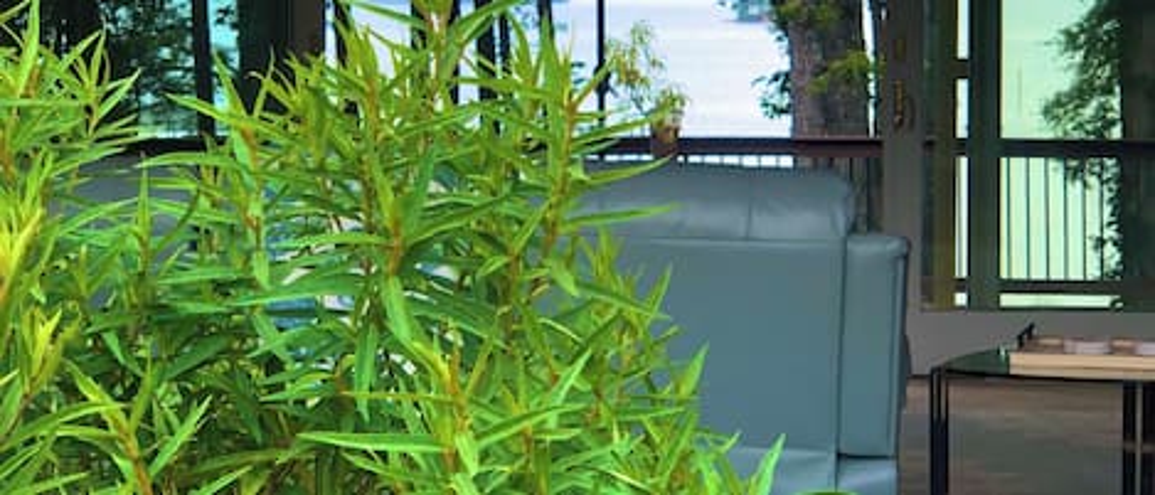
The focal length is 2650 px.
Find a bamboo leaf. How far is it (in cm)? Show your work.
Pixel: (375, 442)
Opposite edges: (299, 437), (442, 446)
Size in the image = √((442 − 299)² + (446 − 437)²) = 143 px
Actual size ≈ 15.0 cm
Depth = focal length × actual size ÷ size in the image = 2650 × 15.0 ÷ 143 = 278.0 cm
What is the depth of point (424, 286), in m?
2.895
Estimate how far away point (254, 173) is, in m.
2.941
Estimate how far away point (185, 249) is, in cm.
302.1
